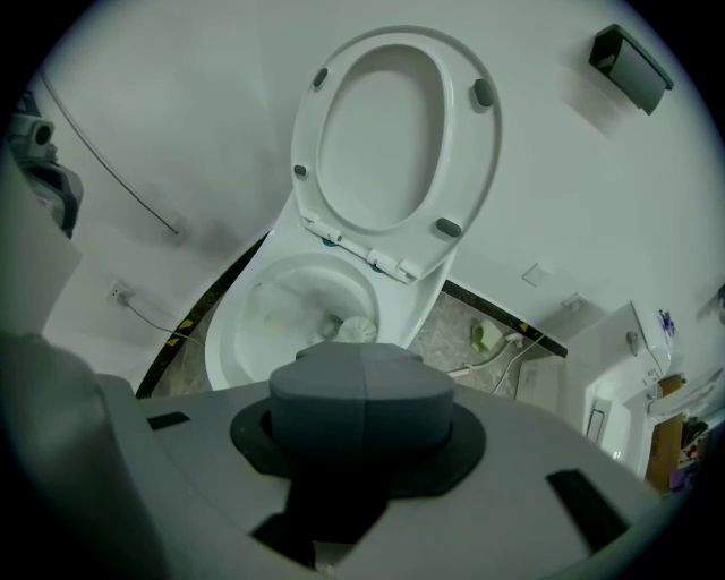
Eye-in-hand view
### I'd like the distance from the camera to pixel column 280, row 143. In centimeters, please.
~66.1 cm

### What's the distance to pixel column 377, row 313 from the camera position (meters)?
~0.344 m

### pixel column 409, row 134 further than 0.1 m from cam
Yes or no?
yes

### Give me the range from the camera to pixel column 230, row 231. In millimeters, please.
~683 mm

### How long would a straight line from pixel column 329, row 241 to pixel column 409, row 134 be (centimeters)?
~27.8 cm

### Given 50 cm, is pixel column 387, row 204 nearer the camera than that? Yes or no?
yes

